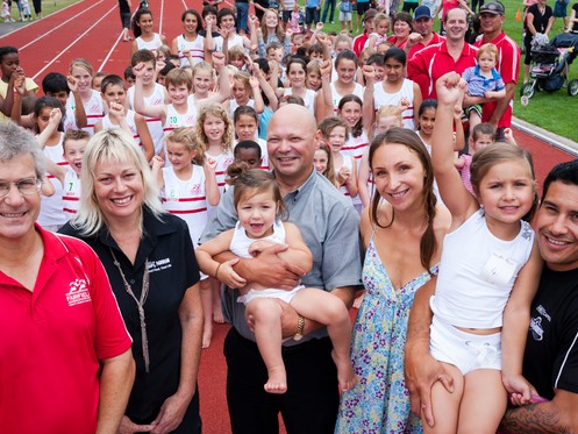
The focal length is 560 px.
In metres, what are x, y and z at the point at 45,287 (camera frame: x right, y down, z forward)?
(-0.95, 0.28, 2.20)

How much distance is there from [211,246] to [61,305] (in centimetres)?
112

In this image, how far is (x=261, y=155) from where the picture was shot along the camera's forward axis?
5.37 metres

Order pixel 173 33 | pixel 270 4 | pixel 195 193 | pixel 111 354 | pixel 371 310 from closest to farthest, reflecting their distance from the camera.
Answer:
pixel 111 354 → pixel 371 310 → pixel 195 193 → pixel 270 4 → pixel 173 33

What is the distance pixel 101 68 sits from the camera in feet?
65.5

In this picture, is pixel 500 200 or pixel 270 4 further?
pixel 270 4

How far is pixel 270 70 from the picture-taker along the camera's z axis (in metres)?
8.84

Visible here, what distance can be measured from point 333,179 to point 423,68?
2755 mm

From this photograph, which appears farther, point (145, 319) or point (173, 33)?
point (173, 33)

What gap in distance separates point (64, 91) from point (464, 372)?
6.25 m

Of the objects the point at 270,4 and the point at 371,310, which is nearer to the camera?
the point at 371,310

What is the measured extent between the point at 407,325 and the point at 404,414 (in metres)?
0.46

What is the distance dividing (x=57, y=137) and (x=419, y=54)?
4396 mm

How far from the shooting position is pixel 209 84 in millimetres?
6999

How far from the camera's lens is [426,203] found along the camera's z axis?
2.87 meters

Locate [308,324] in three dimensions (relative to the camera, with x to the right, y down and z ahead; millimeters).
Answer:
(103, 558, 2952)

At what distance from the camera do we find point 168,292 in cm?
270

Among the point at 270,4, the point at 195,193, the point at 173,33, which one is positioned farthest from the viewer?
the point at 173,33

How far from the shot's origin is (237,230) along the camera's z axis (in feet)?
10.7

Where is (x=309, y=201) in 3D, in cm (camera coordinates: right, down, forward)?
(11, -8, 311)

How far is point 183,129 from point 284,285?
2.79 meters

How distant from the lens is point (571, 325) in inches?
88.1

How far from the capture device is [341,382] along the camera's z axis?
2.90m
